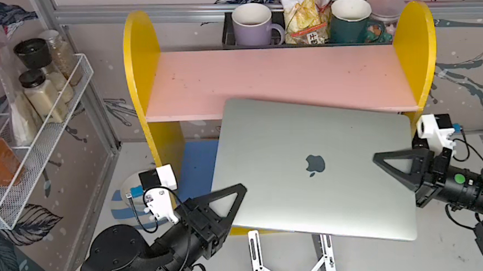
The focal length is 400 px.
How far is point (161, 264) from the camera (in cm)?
47.7
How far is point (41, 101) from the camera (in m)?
0.781
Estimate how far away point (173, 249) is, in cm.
51.5
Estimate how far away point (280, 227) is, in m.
0.576
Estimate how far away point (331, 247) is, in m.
0.887
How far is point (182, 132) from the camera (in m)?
1.005
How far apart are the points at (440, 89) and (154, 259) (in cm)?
101.2
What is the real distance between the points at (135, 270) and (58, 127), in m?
0.526
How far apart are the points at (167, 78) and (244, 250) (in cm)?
39.2
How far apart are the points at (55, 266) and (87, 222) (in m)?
0.157
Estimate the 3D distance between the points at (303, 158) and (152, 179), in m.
0.222
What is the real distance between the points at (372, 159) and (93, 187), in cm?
89.7
